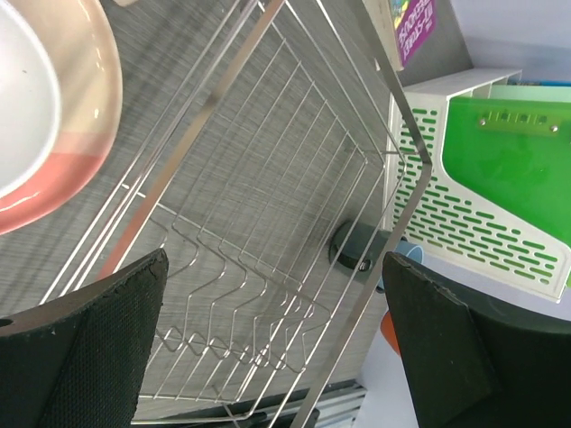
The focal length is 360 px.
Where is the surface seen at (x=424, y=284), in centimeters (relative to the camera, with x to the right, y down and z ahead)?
(4.3, 2.2, 10.8)

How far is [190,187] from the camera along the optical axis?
33.7 centimetres

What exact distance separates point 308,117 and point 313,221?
141 mm

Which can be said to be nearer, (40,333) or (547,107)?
(40,333)

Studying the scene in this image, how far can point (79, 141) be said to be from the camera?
0.252 meters

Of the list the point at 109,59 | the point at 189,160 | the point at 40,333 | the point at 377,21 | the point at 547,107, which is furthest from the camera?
the point at 547,107

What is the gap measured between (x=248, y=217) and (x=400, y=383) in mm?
613

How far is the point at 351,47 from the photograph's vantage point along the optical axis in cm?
44.1

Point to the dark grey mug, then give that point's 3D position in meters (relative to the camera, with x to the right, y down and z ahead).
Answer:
[358,250], at (0.099, 0.049, 0.478)

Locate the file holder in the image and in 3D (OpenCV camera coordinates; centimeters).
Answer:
(466, 232), at (27.0, 2.8, 52.2)

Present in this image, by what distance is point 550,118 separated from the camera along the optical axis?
466mm

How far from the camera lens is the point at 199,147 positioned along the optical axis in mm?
332

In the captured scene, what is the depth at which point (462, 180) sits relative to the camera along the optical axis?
543 mm

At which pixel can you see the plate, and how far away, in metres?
(47, 204), 0.246 metres

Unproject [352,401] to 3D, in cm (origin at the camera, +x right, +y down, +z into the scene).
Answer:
(14.9, 41.9, 78.2)

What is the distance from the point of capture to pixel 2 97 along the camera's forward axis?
7.91 inches

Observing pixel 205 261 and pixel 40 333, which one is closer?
pixel 40 333

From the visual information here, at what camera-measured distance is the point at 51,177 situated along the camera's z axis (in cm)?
24.6

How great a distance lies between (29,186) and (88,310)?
201 millimetres

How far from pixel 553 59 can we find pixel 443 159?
0.939ft
